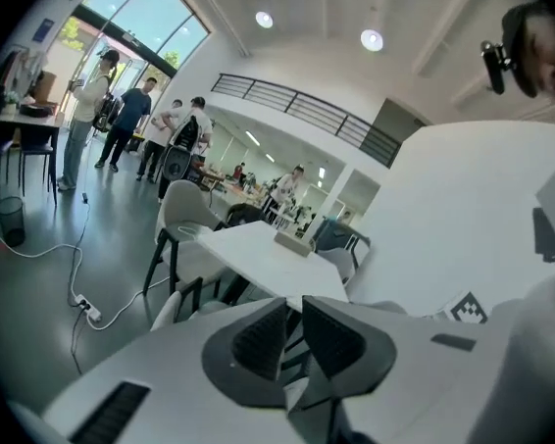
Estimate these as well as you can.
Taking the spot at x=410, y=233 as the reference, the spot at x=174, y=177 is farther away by 0.47 m.
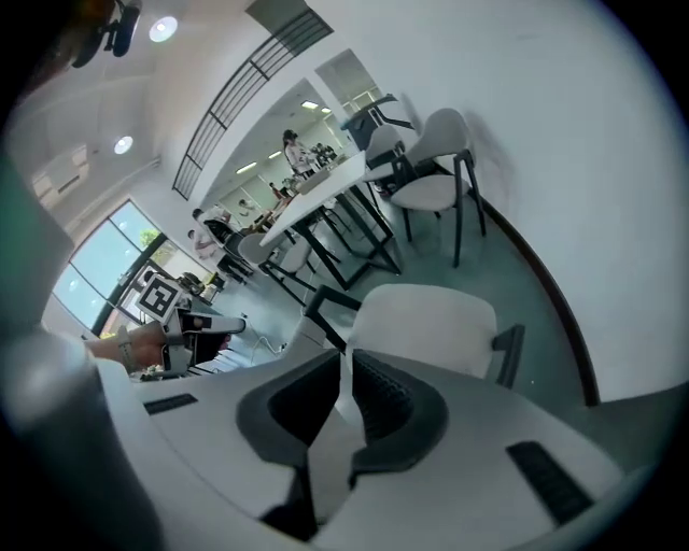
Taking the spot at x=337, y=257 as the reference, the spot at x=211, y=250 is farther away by 0.37 m.
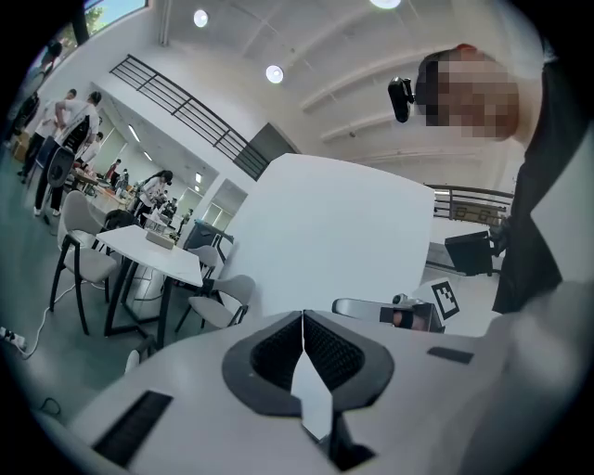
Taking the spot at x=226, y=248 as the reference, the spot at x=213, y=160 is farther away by 0.78 m.
